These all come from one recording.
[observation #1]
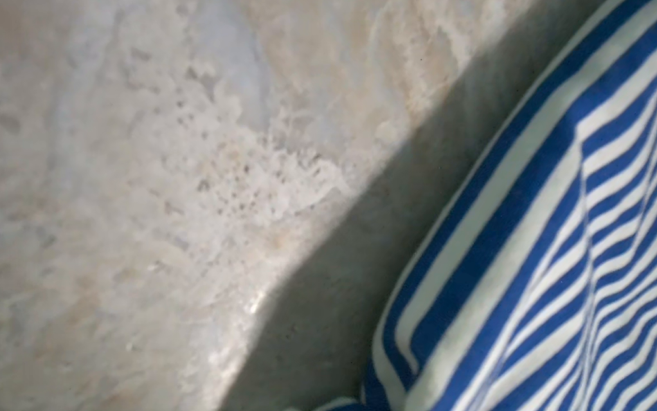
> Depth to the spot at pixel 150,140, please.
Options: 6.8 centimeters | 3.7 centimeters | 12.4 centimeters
6.8 centimeters
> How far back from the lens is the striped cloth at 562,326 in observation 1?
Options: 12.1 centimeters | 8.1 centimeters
12.1 centimeters
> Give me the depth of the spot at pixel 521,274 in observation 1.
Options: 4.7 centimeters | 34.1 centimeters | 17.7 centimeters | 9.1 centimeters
9.1 centimeters
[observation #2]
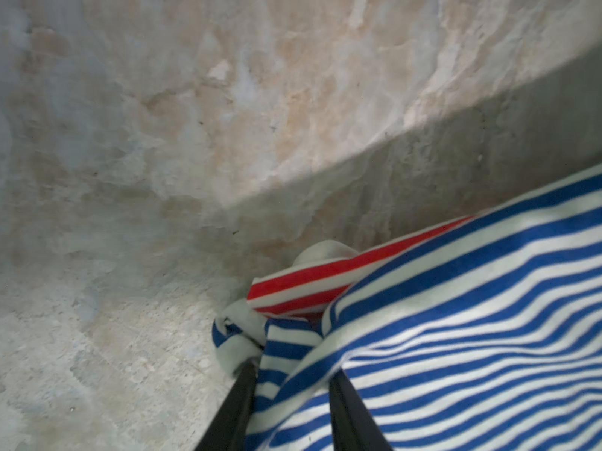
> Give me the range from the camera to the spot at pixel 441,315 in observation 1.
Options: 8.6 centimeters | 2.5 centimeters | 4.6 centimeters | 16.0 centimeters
8.6 centimeters
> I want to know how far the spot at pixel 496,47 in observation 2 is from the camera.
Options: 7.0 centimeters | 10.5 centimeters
10.5 centimeters
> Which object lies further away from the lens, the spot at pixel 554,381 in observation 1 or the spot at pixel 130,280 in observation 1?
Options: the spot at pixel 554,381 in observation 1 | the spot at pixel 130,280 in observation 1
the spot at pixel 554,381 in observation 1
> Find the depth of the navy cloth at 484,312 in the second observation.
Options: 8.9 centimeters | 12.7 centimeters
8.9 centimeters
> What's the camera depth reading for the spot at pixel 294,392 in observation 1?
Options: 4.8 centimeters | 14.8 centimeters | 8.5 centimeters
8.5 centimeters
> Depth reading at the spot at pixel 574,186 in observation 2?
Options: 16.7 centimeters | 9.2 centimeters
9.2 centimeters
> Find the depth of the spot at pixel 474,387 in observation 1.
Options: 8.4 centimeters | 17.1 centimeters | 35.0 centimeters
8.4 centimeters
